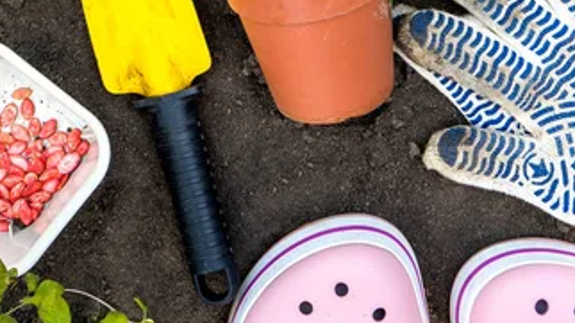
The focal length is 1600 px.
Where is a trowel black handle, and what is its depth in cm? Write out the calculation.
Location: (193, 193)
Edge pixels: (168, 95), (222, 302)
Apparent span = √((222 − 168)² + (302 − 95)²) = 214 px
True span ≈ 12.0 cm
Distance = focal length × true span ÷ apparent span = 1600 × 12.0 ÷ 214 = 89.7 cm
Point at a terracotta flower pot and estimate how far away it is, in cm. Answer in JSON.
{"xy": [322, 40], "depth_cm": 84.3}
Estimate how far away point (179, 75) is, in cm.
90.7
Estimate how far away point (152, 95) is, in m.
0.902
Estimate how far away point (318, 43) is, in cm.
84.4
